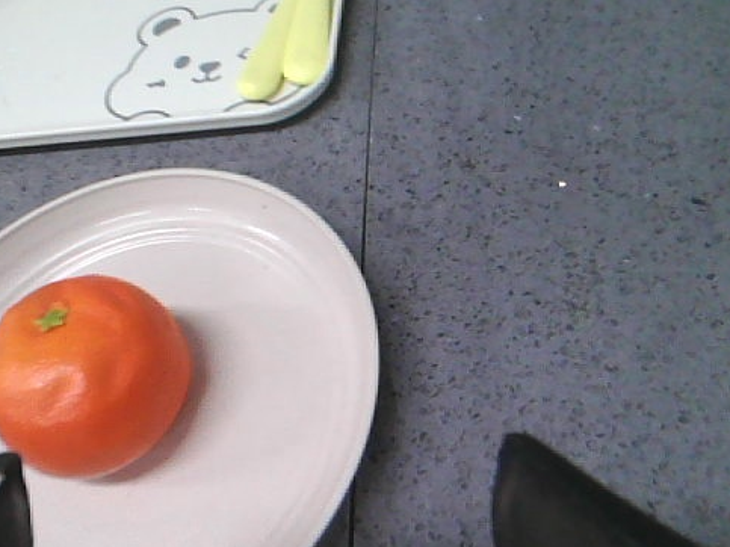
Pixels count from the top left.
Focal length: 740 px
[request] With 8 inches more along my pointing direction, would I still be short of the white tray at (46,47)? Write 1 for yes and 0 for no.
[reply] 1
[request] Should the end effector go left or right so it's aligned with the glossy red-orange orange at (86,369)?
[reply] left
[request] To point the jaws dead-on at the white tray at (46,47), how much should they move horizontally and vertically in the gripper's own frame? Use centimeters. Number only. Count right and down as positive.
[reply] -12.8, -5.4
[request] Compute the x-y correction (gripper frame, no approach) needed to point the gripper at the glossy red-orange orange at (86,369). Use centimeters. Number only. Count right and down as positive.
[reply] -5.5, 3.3
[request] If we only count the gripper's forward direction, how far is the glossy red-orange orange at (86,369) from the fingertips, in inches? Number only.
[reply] 4.5
